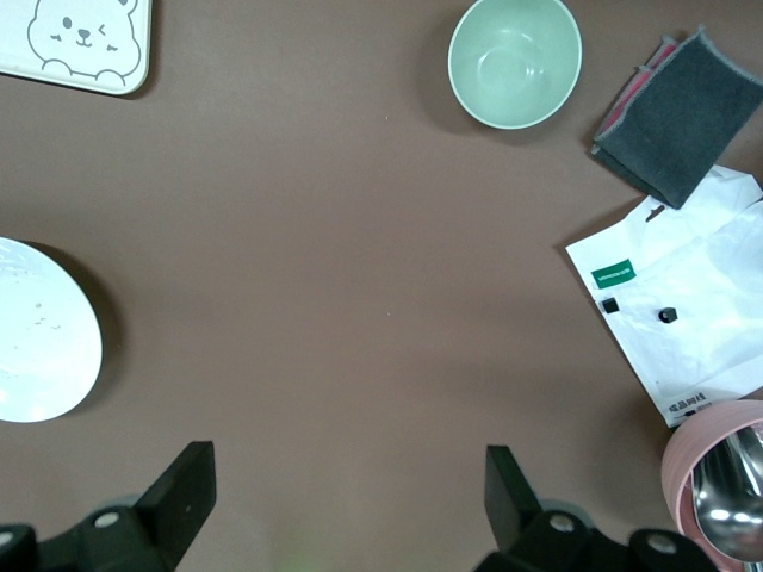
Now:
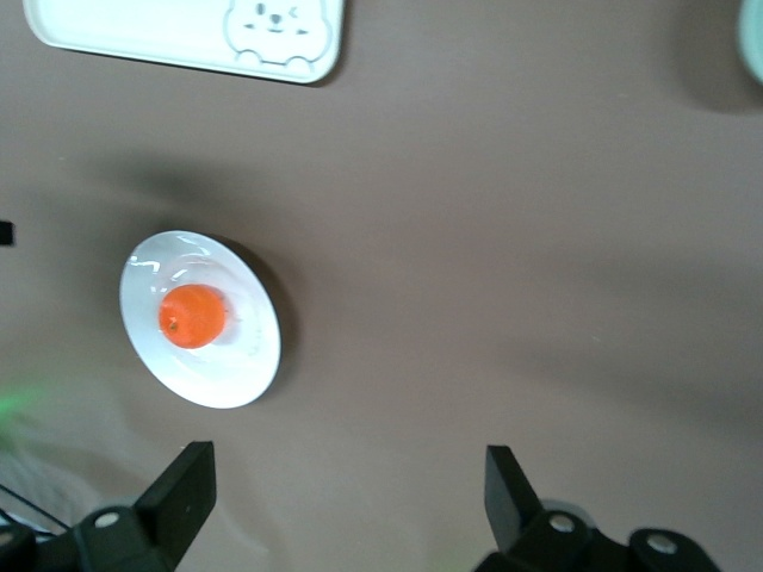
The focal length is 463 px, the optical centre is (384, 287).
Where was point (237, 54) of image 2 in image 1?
[44, 62]
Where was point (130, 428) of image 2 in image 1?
out of view
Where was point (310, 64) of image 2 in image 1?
[122, 78]
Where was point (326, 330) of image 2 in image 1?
[150, 329]
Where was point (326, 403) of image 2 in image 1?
[154, 403]
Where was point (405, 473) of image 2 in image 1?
[238, 462]
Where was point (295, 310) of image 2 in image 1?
[117, 312]
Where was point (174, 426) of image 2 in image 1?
out of view
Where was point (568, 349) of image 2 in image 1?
[367, 325]
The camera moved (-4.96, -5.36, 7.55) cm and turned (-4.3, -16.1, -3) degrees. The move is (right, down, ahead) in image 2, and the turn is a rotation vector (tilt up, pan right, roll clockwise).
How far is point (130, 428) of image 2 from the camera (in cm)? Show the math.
In image 1: out of view, so can't triangulate
Estimated depth ~ 69.1 cm
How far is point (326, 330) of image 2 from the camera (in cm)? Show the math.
In image 1: (150, 329)
Lens distortion: small
With the camera's turn undone = (150, 329) rotated by (4.3, 16.1, 3) degrees = (296, 284)
Shift in y = 284 - 330 = -46 px
Pixels from centre = 284 - 287 = -3 px
Depth = (focal length * move down - pixels from centre * move ahead) / shift = (463 * (-5.36) - (-3) * 7.55) / (-46) = (-2481.68 - (-22.65)) / (-46) = -2459.03 / (-46) = 53.5 cm
